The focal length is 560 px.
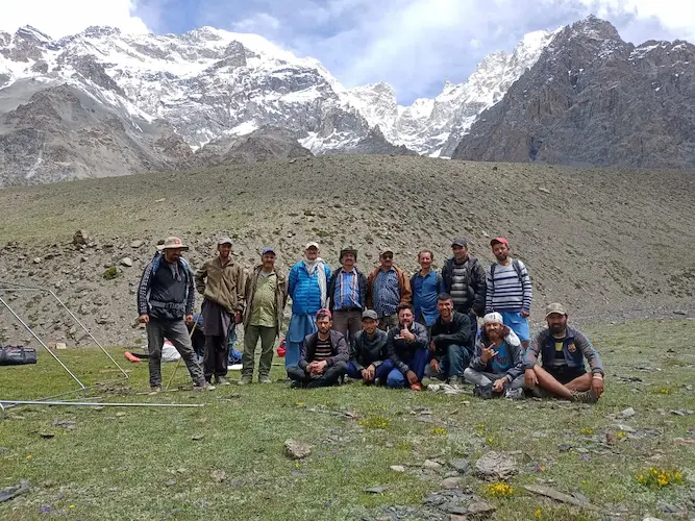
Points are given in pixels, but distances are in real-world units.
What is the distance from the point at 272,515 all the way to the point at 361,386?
564 cm

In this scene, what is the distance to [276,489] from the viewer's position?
548 centimetres

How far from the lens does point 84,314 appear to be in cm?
2169

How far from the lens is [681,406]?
8.18 metres

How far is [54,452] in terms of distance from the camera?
6.59m

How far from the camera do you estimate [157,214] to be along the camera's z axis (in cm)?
3091

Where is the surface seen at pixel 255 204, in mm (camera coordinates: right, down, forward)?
(-5164, -3139, 31766)

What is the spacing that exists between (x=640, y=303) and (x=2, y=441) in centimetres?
3149

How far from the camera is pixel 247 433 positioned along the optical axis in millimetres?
7176

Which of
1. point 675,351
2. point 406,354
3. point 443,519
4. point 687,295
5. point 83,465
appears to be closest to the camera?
point 443,519

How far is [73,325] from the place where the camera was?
832 inches

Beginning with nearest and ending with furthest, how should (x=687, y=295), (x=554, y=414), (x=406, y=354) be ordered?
(x=554, y=414) → (x=406, y=354) → (x=687, y=295)

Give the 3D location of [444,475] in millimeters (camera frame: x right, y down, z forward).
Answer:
(981, 2179, 5711)

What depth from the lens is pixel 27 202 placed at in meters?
36.8

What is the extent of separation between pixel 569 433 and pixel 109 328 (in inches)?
727

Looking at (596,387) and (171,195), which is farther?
(171,195)

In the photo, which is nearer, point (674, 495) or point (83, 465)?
point (674, 495)

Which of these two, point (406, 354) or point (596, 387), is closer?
point (596, 387)

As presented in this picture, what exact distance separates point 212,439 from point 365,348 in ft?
14.1

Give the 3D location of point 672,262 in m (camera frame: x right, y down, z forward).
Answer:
(20.66, 0.10, 35.84)

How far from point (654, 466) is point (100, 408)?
772cm

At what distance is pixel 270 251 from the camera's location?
11344 mm

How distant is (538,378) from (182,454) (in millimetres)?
5513
